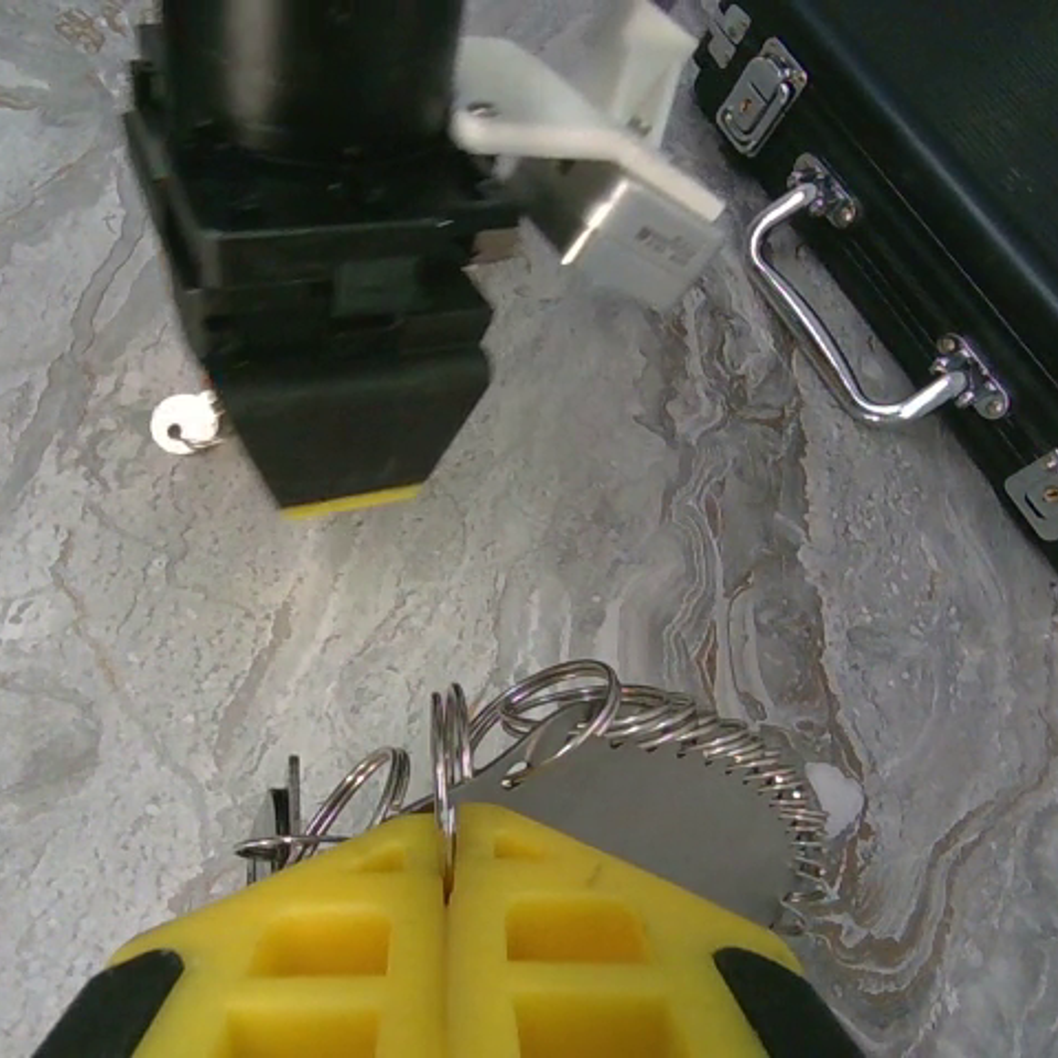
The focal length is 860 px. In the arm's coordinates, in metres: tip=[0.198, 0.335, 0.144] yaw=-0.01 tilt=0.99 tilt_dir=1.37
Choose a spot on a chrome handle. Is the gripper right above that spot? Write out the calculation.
Chrome handle: pixel (818, 192)
Where the gripper would land: (298, 949)
Error right in the image ≈ 0.180 m
Error up in the image ≈ 0.267 m
Image right, in the arm's axes = (cos(yaw), sin(yaw)) = (cos(-0.01), sin(-0.01)) = (1.000, -0.010)
Image up, in the arm's axes = (-sin(yaw), cos(yaw)) = (0.010, 1.000)
Move = error right * image right + error up * image up = 0.180 * (1.000, -0.010) + 0.267 * (0.010, 1.000) = (0.183, 0.265) m
New position = tip + move = (0.198, 0.335) + (0.183, 0.265) = (0.381, 0.600) m
Length of the move = sqrt(0.183^2 + 0.265^2) = 0.322 m
Lined up (within 0.02 m)? 0.322 >= 0.02, so no
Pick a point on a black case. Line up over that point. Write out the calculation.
Black case: pixel (975, 122)
Where the gripper would land: (298, 949)
Error right in the image ≈ 0.227 m
Error up in the image ≈ 0.278 m
Image right, in the arm's axes = (cos(yaw), sin(yaw)) = (cos(-0.01), sin(-0.01)) = (1.000, -0.010)
Image up, in the arm's axes = (-sin(yaw), cos(yaw)) = (0.010, 1.000)
Move = error right * image right + error up * image up = 0.227 * (1.000, -0.010) + 0.278 * (0.010, 1.000) = (0.230, 0.276) m
New position = tip + move = (0.198, 0.335) + (0.230, 0.276) = (0.428, 0.611) m
Length of the move = sqrt(0.230^2 + 0.276^2) = 0.359 m
Lined up already (within 0.02 m)? 0.359 >= 0.02, so no
